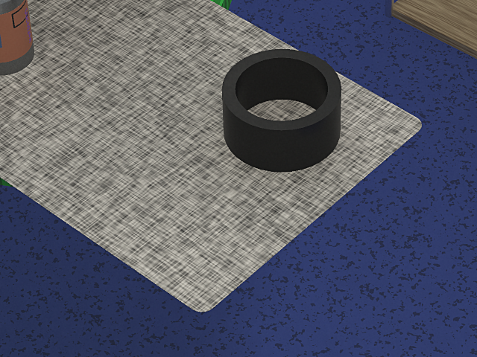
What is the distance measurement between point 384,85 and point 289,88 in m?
1.413

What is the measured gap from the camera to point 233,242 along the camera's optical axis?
1379 millimetres

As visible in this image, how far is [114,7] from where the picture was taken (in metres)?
1.582

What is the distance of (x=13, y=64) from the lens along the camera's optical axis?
1.516m

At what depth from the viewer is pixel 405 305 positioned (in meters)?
2.552

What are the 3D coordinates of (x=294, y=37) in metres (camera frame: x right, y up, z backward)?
(0.094, 0.240, -2.968)

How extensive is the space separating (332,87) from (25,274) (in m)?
1.262

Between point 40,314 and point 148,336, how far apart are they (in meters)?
0.165

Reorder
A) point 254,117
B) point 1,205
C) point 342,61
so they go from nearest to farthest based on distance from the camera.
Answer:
point 254,117 → point 1,205 → point 342,61

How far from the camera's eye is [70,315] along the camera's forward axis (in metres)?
2.552

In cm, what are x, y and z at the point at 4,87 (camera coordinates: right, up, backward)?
(-20.2, 7.9, -151.1)

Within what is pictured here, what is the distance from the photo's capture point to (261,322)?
2.535m

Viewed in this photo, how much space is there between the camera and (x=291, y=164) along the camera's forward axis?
4.679ft

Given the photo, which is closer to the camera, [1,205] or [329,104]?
[329,104]

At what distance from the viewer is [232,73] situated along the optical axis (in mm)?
1446

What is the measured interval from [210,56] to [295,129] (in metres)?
0.165

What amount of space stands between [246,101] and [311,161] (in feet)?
0.280

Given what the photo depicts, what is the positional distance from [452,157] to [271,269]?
36.8cm

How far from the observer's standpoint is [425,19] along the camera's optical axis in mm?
2968

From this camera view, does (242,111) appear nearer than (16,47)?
Yes

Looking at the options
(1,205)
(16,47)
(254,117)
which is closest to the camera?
(254,117)

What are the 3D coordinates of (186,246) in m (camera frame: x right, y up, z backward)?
(-0.041, -0.054, -1.377)
